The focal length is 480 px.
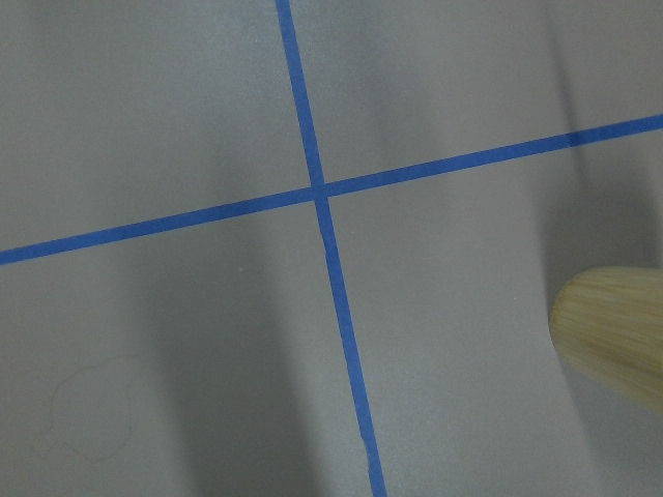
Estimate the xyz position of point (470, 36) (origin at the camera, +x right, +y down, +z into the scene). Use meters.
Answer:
(0.099, -0.151, 0.345)

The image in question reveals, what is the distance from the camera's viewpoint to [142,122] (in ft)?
1.159

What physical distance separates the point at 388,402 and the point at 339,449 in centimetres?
5.0

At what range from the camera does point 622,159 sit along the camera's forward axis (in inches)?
13.44

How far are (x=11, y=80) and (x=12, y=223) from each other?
0.351 ft

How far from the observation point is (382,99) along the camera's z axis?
0.347 meters

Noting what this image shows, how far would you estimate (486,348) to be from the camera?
0.345m

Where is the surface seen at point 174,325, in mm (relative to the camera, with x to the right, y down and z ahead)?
(-117, 58, 353)

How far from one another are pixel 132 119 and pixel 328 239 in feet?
0.559

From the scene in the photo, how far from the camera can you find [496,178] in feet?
1.130

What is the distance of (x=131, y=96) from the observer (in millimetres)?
353

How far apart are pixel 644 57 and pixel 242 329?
1.146 ft

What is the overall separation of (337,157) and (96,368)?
0.776 feet

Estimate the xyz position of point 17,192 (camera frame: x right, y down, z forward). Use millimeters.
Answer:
(-236, -41, 357)

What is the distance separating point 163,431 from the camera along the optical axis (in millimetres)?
354

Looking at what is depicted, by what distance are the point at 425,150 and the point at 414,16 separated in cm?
9.8

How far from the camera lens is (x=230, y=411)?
1.156 feet

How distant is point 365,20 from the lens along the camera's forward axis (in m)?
0.347
